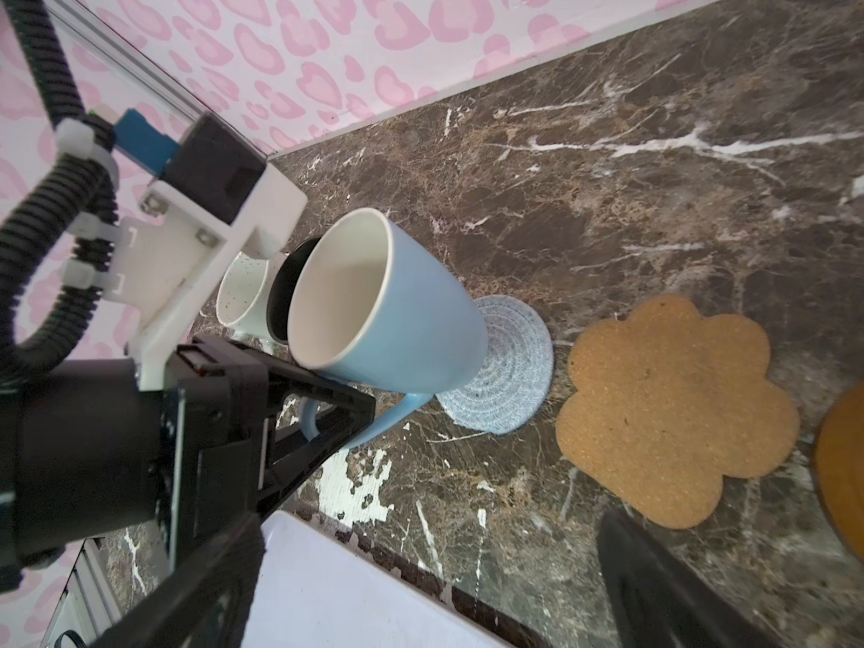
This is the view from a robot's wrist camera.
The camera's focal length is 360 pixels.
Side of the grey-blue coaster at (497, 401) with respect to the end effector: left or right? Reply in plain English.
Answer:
Hmm, right.
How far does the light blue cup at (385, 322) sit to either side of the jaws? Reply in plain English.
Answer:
Just about 1.7 centimetres to the left.
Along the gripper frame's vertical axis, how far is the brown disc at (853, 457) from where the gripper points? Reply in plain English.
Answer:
The up/down offset of the brown disc at (853, 457) from the tool axis, in the gripper's own frame, is 3.8 centimetres down.
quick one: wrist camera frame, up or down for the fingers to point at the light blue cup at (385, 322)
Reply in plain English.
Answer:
Up, in its own frame.
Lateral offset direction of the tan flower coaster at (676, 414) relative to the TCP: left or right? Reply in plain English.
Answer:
My answer: right.
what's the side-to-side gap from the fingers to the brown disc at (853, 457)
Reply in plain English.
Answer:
19.6 centimetres to the right, roughly.
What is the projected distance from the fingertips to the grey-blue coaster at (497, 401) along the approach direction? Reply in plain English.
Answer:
The grey-blue coaster at (497, 401) is 15.9 centimetres ahead.
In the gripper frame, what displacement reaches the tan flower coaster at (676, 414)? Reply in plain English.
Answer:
Move 14.7 centimetres to the right, 5.1 centimetres down and 10.2 centimetres forward.
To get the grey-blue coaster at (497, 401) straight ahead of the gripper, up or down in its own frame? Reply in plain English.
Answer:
In the gripper's frame, pointing straight at the grey-blue coaster at (497, 401) requires the gripper to move down.
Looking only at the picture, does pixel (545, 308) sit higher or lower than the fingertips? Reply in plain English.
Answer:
In the picture, pixel (545, 308) appears higher than the fingertips.
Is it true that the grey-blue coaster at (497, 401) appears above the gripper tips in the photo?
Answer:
Yes.
